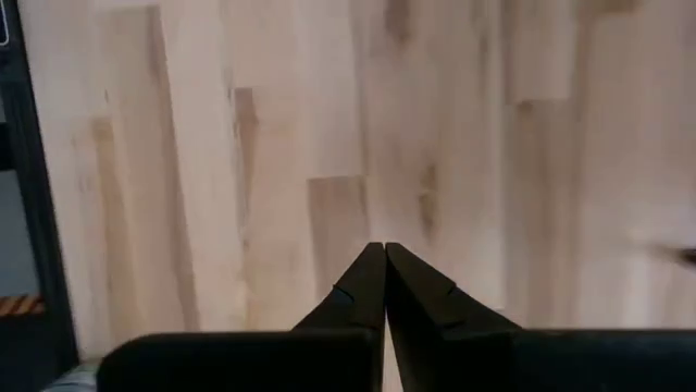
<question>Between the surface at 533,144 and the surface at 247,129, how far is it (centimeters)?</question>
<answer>About 19.3 cm.</answer>
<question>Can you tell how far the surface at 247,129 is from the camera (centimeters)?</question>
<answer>I'd say 23.9 cm.</answer>
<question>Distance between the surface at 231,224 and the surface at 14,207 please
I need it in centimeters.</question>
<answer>About 15.7 cm, straight-line.</answer>
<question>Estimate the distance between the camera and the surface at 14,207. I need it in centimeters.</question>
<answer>Its depth is about 25.0 cm.</answer>
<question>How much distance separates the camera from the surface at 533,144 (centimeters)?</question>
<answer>Maybe 23.5 cm.</answer>
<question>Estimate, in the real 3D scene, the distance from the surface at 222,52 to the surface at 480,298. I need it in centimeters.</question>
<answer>Around 24.5 cm, point to point.</answer>
